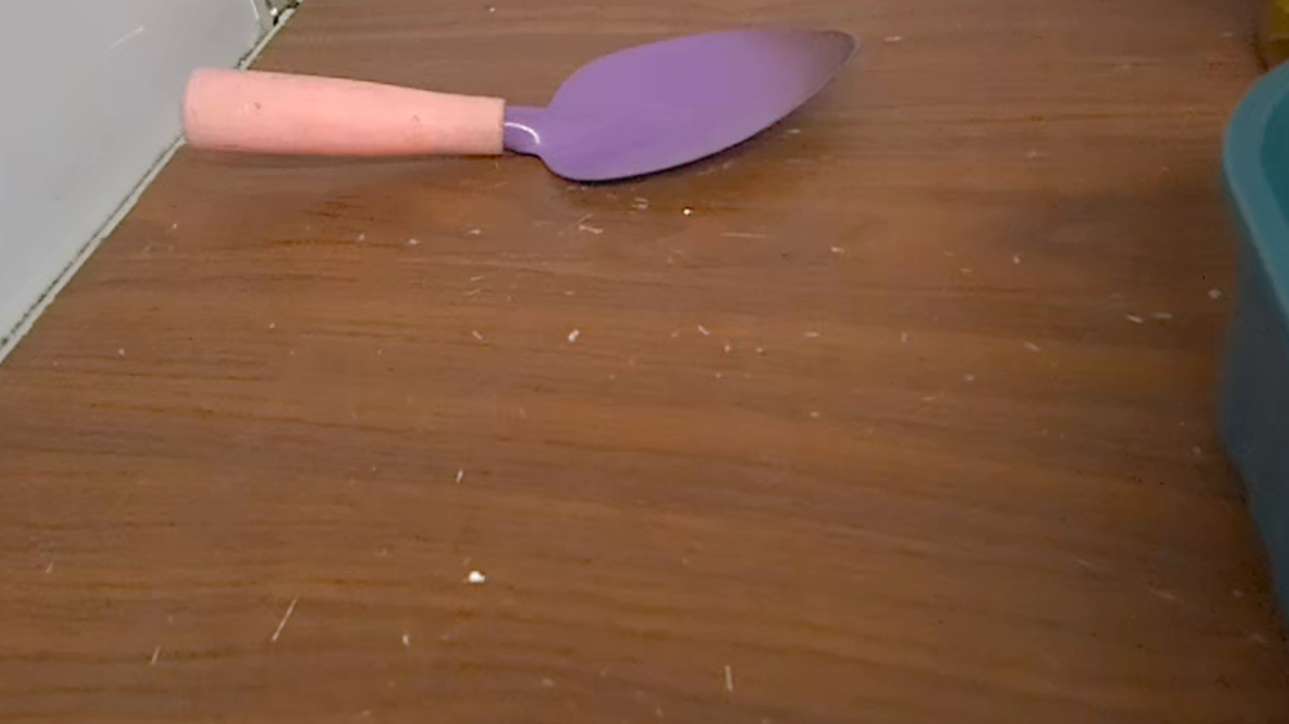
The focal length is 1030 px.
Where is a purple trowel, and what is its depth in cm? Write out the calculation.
Location: (662, 105)
Endpoints: (190, 142), (813, 94)
Apparent size = sqrt((813 - 190)^2 + (142 - 94)^2) = 625 px
Physical size: about 20.6 cm
Distance from the camera = focal length * physical size / apparent size = 1030 * 20.6 / 625 = 33.9 cm
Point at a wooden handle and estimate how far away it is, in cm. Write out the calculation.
Location: (253, 111)
Endpoints: (184, 108), (502, 125)
Apparent size = sqrt((502 - 184)^2 + (125 - 108)^2) = 318 px
Physical size: about 10.8 cm
Distance from the camera = focal length * physical size / apparent size = 1030 * 10.8 / 318 = 35.0 cm
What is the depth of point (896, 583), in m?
0.209
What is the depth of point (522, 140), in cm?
34.3
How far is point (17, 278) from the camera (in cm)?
36.3
